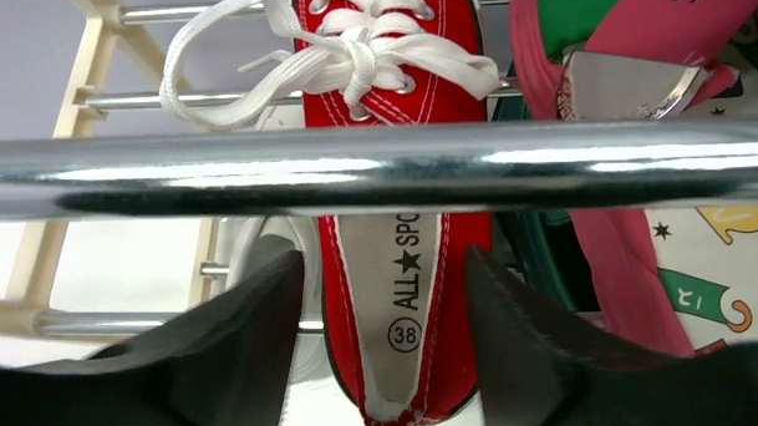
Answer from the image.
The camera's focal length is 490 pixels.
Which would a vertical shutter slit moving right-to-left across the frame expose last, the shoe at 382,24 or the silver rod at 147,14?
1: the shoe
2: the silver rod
2
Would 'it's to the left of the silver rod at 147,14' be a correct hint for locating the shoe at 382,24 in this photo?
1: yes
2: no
2
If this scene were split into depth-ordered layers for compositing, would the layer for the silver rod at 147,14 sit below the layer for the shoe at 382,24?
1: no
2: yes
2
